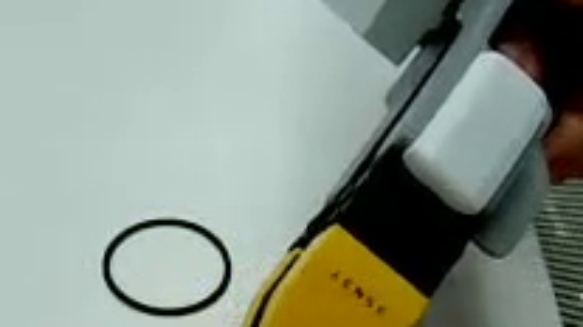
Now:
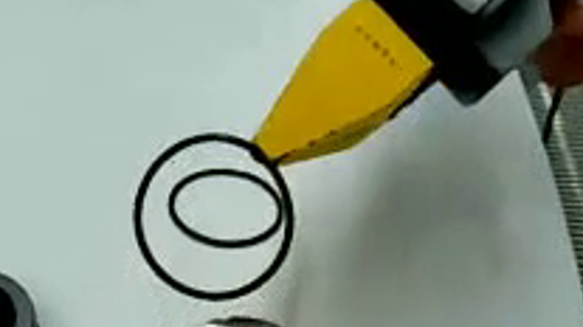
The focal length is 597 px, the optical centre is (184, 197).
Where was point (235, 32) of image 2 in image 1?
[170, 51]
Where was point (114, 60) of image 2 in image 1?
[40, 94]
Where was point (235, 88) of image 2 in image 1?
[171, 119]
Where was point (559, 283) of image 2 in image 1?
[535, 322]
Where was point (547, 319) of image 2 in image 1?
out of view
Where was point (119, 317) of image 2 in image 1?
out of view
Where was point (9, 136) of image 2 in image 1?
out of view
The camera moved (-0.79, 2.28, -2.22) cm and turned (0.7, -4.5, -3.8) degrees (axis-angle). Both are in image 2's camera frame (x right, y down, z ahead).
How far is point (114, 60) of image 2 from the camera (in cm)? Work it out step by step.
Same point in image 1: (40, 94)
Lens distortion: small
Corrected for the turn = (40, 94) rotated by (-0.7, 4.5, 3.8) degrees = (96, 95)
Parallax in y = 95 - 60 = 35 px
Pixels from centre = 95 - 197 = -102 px
Depth = (focal length * move down - pixels from centre * move ahead) / parallax = (597 * 2.28 - (-102) * (-2.22)) / 35 = (1361.16 - 226.44) / 35 = 1134.72 / 35 = 32.4 cm
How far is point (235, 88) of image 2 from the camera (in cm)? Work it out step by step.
Same point in image 1: (171, 119)
Lens distortion: small
Corrected for the turn = (171, 119) rotated by (-0.7, 4.5, 3.8) degrees = (223, 127)
Parallax in y = 127 - 88 = 39 px
Pixels from centre = 127 - 197 = -70 px
Depth = (focal length * move down - pixels from centre * move ahead) / parallax = (597 * 2.28 - (-70) * (-2.22)) / 39 = (1361.16 - 155.4) / 39 = 1205.76 / 39 = 30.9 cm
